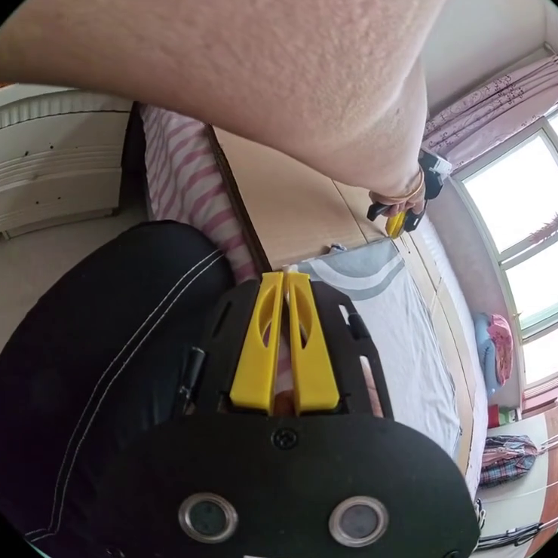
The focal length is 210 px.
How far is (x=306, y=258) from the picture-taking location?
1.279 ft

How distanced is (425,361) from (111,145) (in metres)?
1.571

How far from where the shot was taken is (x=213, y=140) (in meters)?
0.392

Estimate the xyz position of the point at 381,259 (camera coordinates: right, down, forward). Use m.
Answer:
(0.321, -0.060, 0.617)

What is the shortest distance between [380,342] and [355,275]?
0.542 ft

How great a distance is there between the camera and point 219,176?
381mm

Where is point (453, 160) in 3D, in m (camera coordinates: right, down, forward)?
(2.403, -1.645, 2.070)

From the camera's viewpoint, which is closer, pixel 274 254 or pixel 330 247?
pixel 274 254

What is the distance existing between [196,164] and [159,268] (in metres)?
0.266

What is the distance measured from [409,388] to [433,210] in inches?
124.22

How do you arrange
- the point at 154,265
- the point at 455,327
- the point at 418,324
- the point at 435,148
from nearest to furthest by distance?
the point at 154,265
the point at 418,324
the point at 455,327
the point at 435,148

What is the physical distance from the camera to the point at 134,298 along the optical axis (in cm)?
21.7

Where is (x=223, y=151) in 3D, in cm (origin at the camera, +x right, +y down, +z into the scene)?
(-11.2, -25.6, 37.6)

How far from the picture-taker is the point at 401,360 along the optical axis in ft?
1.580

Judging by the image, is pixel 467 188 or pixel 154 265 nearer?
pixel 154 265

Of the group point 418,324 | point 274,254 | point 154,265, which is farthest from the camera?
point 418,324

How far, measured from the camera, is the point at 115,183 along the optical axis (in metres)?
0.924

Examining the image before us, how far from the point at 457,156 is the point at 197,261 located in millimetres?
3498

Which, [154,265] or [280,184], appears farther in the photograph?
[280,184]

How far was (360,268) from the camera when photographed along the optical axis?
0.498 m

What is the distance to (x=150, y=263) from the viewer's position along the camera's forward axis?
246 millimetres

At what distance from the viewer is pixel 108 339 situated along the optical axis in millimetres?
181

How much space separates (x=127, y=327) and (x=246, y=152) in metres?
0.411
